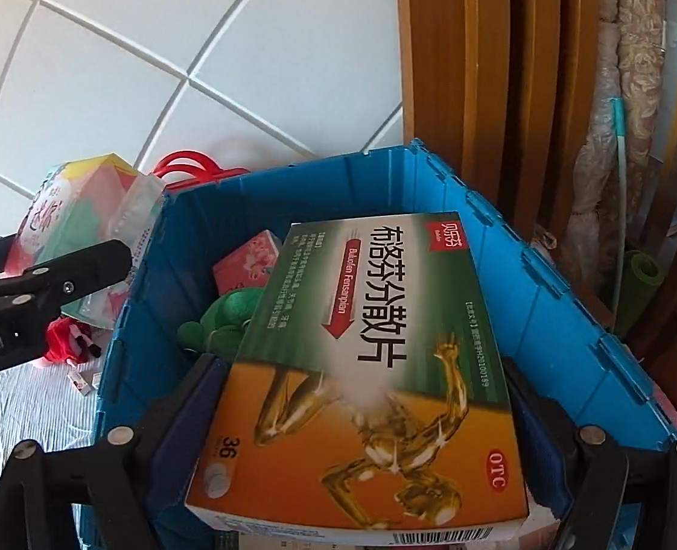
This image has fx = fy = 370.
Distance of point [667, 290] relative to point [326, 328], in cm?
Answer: roughly 107cm
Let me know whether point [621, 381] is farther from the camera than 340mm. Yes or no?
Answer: no
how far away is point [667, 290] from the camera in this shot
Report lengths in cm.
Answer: It's roughly 71cm from the lens.
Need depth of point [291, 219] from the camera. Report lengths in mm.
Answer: 584mm, roughly.
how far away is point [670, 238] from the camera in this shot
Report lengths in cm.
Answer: Approximately 99cm.
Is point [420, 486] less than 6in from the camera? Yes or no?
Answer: yes
